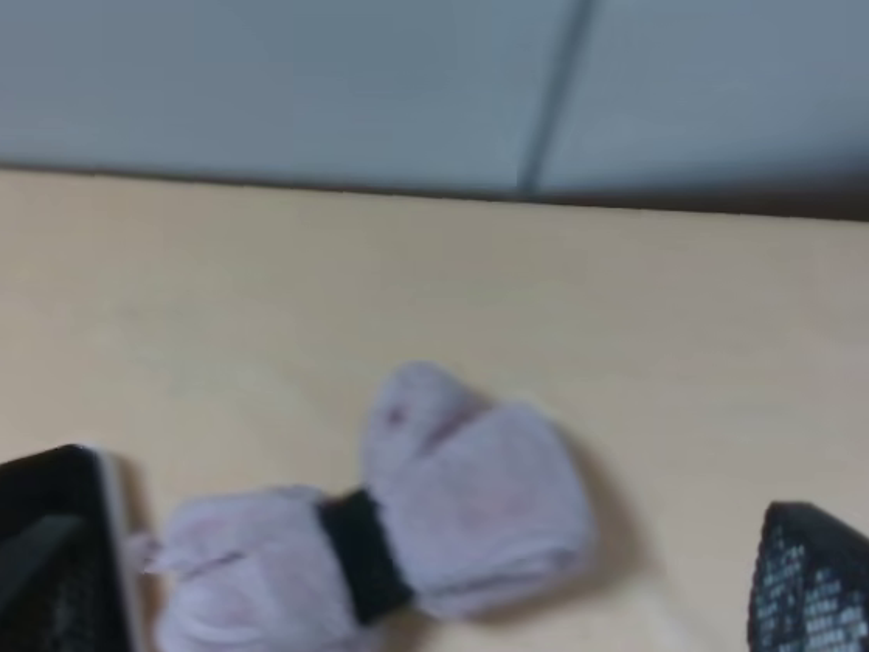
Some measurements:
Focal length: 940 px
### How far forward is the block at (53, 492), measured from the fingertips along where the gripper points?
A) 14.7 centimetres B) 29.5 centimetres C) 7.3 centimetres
B

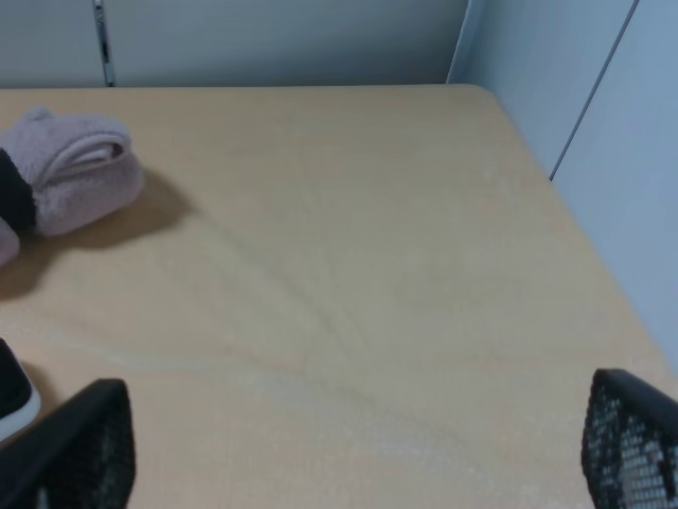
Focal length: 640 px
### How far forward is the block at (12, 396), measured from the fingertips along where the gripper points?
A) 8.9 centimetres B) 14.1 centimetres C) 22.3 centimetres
C

